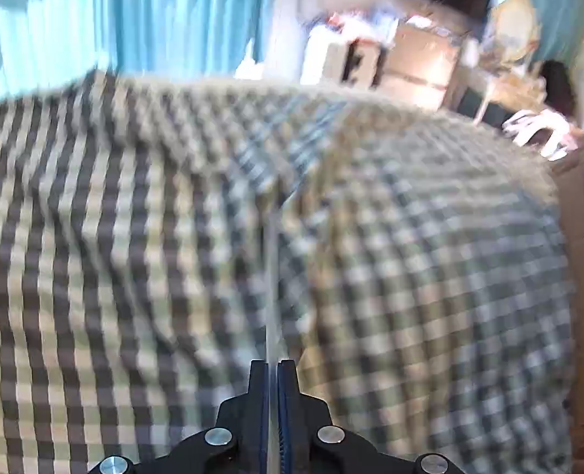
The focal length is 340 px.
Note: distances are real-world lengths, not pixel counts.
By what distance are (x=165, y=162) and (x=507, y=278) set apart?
0.852 ft

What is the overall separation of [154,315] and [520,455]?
0.856 feet

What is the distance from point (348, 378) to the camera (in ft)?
0.568

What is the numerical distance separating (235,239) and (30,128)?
8.21 inches

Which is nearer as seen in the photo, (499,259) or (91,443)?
(91,443)

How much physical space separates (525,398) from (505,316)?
62 millimetres

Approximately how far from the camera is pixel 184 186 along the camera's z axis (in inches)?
8.89

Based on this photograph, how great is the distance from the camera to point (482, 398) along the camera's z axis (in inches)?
6.90

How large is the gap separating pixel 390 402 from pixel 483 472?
9.4 cm

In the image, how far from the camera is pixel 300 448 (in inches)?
2.73

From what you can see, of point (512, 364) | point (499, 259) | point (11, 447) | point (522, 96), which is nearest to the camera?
point (11, 447)

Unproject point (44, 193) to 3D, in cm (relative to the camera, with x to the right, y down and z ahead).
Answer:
(-16.8, -3.7, 18.6)

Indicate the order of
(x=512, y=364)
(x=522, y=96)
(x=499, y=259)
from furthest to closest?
(x=522, y=96) > (x=499, y=259) > (x=512, y=364)

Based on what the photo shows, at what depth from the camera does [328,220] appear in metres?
0.215

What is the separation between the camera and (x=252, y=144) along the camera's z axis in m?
0.262

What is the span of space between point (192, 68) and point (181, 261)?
77.70 inches

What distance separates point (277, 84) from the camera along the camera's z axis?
357 mm

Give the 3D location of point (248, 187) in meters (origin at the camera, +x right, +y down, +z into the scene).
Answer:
(-0.029, -0.034, 0.227)

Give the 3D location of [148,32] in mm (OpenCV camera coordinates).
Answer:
(-789, -1224, 1563)

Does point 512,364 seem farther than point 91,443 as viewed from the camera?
Yes

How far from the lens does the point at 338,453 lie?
66mm

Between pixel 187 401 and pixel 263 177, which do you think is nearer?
pixel 187 401

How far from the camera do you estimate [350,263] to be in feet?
0.669
